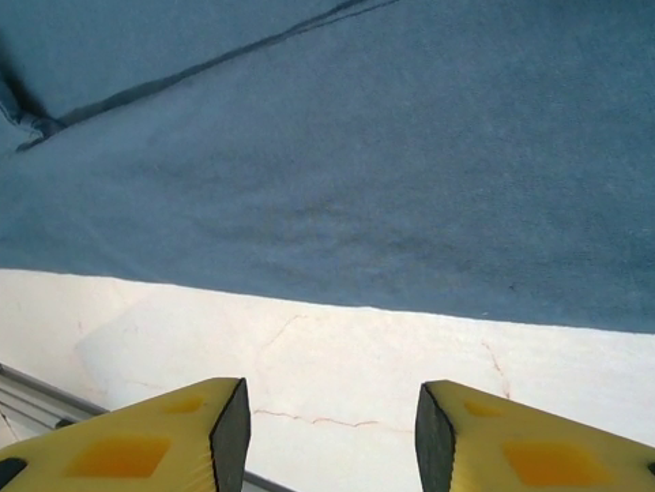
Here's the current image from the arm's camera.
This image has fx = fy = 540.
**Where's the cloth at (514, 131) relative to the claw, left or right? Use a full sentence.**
With the gripper as reference, the cloth at (514, 131) sits to the right.

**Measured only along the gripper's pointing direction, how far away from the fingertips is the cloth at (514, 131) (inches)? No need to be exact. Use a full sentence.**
Looking down the gripper's axis, the fingertips are behind the cloth at (514, 131) by 3 inches.

